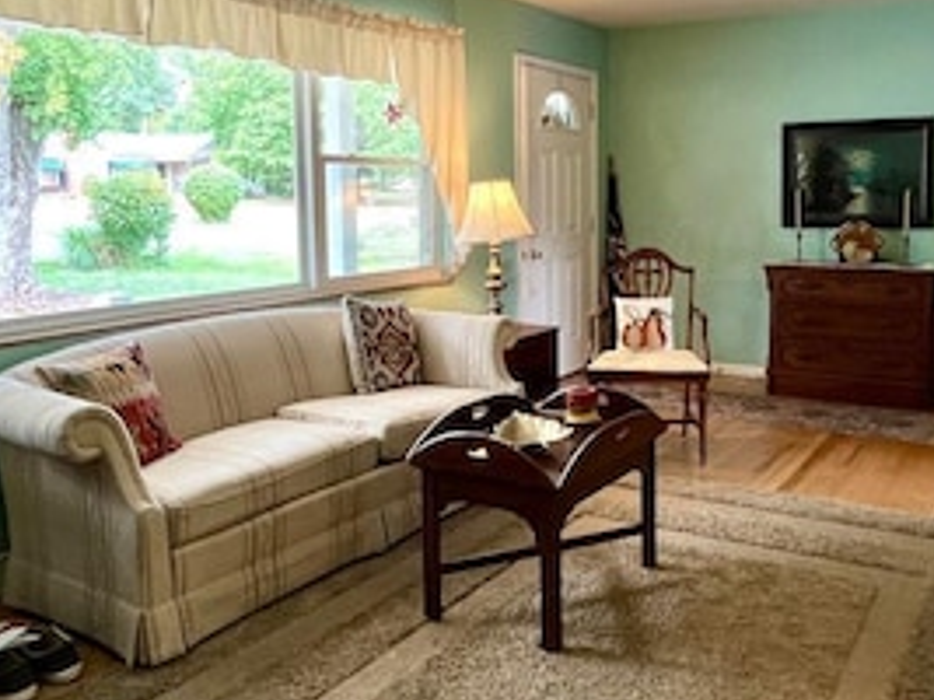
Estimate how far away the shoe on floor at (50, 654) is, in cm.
239.5
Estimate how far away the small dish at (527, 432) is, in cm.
293.0
